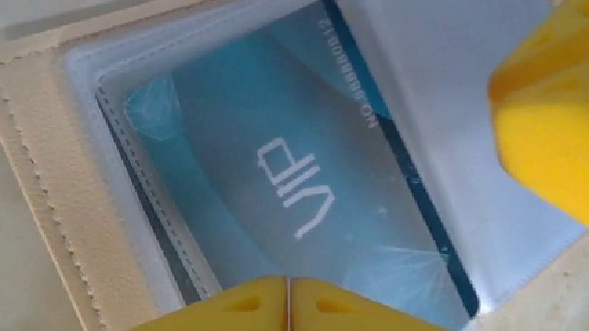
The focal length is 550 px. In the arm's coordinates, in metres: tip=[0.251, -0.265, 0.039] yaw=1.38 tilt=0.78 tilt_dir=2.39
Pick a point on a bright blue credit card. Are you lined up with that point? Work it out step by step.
Bright blue credit card: pixel (294, 171)
Spot straight below the gripper: (230, 284)
Gap right in the image ≈ 0.009 m
Gap up in the image ≈ 0.024 m
Image right, in the arm's axes = (cos(yaw), sin(yaw)) = (cos(1.38), sin(1.38)) = (0.190, 0.982)
Image up, in the arm's axes = (-sin(yaw), cos(yaw)) = (-0.982, 0.190)
Move = gap right · image right + gap up · image up = 0.009 · (0.190, 0.982) + 0.024 · (-0.982, 0.190) = (-0.022, 0.013) m
Target = tip + move = (0.251, -0.265) + (-0.022, 0.013) = (0.229, -0.252) m
Distance to move = √((-0.022)² + 0.013²) = 0.026 m
Lined up (within 0.02 m)? 0.026 ≥ 0.02, so no
